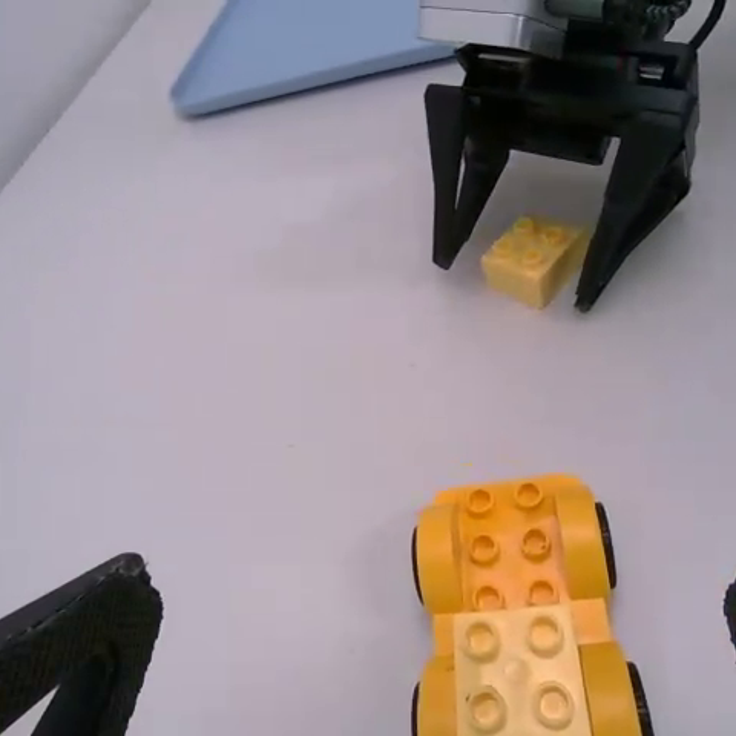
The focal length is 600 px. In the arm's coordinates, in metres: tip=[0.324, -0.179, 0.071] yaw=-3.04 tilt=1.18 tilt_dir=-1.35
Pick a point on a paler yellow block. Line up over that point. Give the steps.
Paler yellow block: pixel (519, 672)
Spot straight below the gripper: (521, 691)
Offset right in the image ≈ 0.000 m
Offset up in the image ≈ 0.004 m
Image right, in the arm's axes = (cos(yaw), sin(yaw)) = (cos(-3.04), sin(-3.04)) = (-0.995, -0.101)
Image up, in the arm's axes = (-sin(yaw), cos(yaw)) = (0.101, -0.995)
Move = offset right * image right + offset up * image up = 0.000 * (-0.995, -0.101) + 0.004 * (0.101, -0.995) = (0.000, -0.004) m
Goal = tip + move = (0.324, -0.179) + (0.000, -0.004) = (0.324, -0.183) m
Distance to move = sqrt(0.000^2 + (-0.004)^2) = 0.004 m
Already lined up (within 0.02 m)? 0.004 < 0.02, so yes
